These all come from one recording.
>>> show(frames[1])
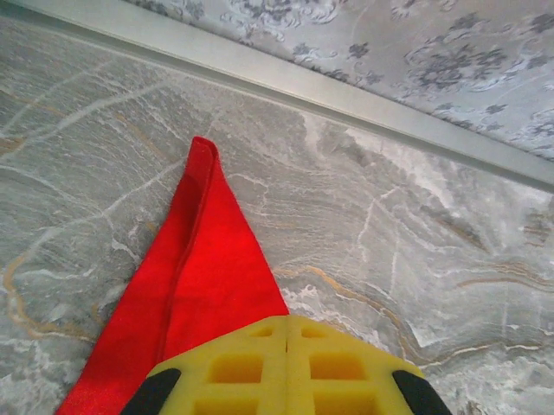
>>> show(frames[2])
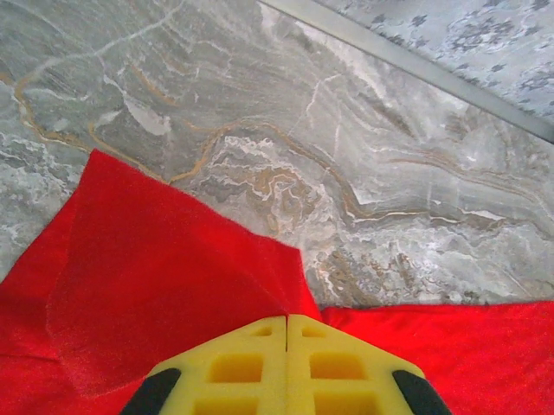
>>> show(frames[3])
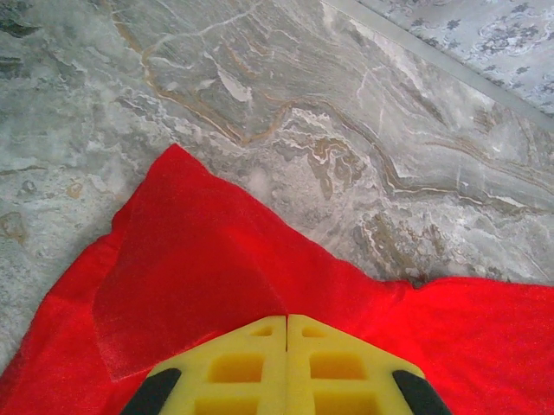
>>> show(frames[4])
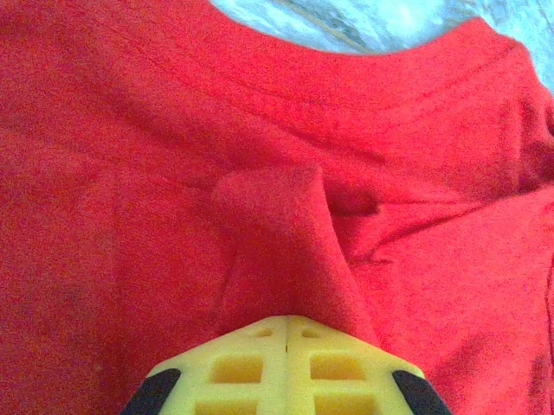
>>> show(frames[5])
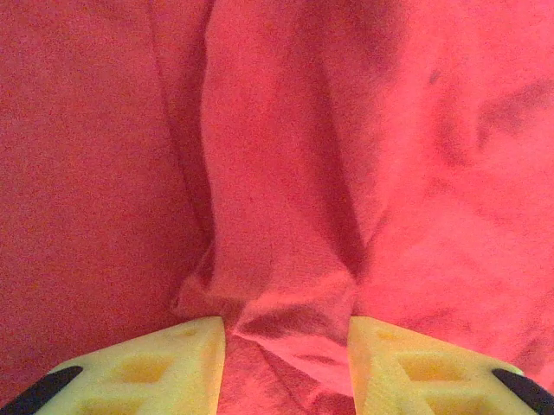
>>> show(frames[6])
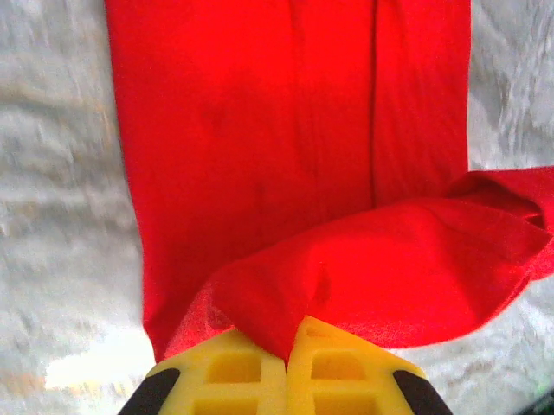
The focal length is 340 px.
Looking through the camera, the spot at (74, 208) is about 154 mm away.
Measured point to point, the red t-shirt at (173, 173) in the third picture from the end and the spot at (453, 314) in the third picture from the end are 114 mm apart.
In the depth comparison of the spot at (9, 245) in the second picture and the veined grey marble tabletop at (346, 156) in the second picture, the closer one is the spot at (9, 245) in the second picture.
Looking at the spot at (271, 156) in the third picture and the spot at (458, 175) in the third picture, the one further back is the spot at (458, 175) in the third picture.
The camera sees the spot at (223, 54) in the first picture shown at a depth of 187 mm.
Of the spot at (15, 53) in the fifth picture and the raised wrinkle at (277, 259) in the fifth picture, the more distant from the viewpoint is the raised wrinkle at (277, 259) in the fifth picture.
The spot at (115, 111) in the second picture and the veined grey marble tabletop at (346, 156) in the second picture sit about 158 mm from each other.
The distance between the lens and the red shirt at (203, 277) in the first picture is 160 mm.
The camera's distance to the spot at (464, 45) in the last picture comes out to 264 mm.
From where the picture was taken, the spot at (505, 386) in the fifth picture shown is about 57 mm away.
